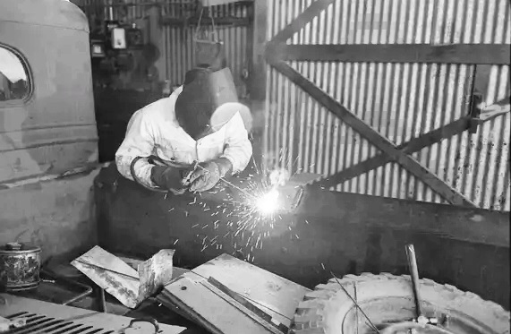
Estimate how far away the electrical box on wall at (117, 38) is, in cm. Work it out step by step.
Endpoints: (118, 27), (118, 49)
Actual size ≈ 20.4 cm
Apparent size = 49 − 27 = 22 px
Focal length ≈ 380 px
Depth = focal length × actual size / apparent size = 380 × 20.4 / 22 = 352.4 cm
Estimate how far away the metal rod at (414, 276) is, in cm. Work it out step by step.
Endpoints: (409, 243), (420, 316)
Actual size ≈ 38.6 cm
Apparent size = √((420 − 409)² + (316 − 243)²) = 74 px
Depth = focal length × actual size / apparent size = 380 × 38.6 / 74 = 198.2 cm
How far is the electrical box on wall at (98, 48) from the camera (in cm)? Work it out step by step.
Endpoints: (97, 39), (97, 57)
Actual size ≈ 17.0 cm
Apparent size = 57 − 39 = 18 px
Depth = focal length × actual size / apparent size = 380 × 17.0 / 18 = 358.9 cm
